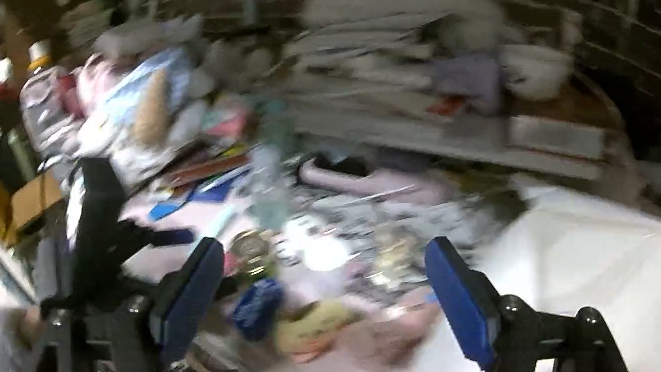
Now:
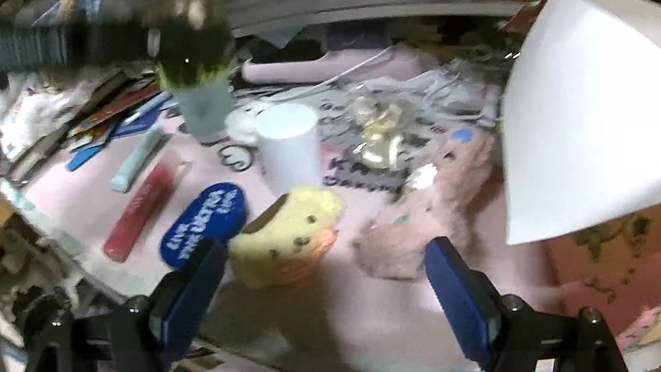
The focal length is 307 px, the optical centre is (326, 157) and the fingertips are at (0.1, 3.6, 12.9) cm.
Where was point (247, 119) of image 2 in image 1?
[301, 232]
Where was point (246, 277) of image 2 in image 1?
[279, 344]
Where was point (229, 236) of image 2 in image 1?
[273, 318]
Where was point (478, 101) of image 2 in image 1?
[477, 238]
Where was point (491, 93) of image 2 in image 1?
[491, 231]
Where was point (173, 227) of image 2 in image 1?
[237, 305]
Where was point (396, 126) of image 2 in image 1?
[404, 257]
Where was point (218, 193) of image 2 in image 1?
[270, 285]
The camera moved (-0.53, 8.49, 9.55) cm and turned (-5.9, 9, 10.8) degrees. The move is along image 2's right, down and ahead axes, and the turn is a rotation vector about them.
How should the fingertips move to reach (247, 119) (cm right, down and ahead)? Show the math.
Same point in image 1: (301, 232)
Lens distortion: small
Corrected for the turn = (301, 232) rotated by (5.9, -9, -10.8) degrees = (264, 208)
Shift in y = 208 - 119 = 89 px
Pixels from centre = 208 - 157 = 51 px
Depth = (focal length * move down - pixels from centre * move ahead) / shift = (307 * 8.49 - 51 * 9.55) / 89 = (2606.43 - 487.05) / 89 = 2119.38 / 89 = 23.8 cm
Right of the camera ~ -6.3 cm
Down from the camera ~ -3.1 cm
From the fingertips = (right, down, depth) - fingertips = (-6.3, -3.1, 23.8) - (0.1, 3.6, 12.9) = (-6.4, -6.7, 10.9) cm
Between the fingers? no
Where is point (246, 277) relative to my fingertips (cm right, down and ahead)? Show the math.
Same point in image 1: (279, 344)
Lens distortion: too large to triangulate
Estimated depth ~ 14.1 cm
Right of the camera ~ -4.0 cm
Down from the camera ~ 6.0 cm
From the fingertips = (right, down, depth) - fingertips = (-4.0, 6.0, 14.1) - (0.1, 3.6, 12.9) = (-4.1, 2.4, 1.2) cm
Between the fingers? no
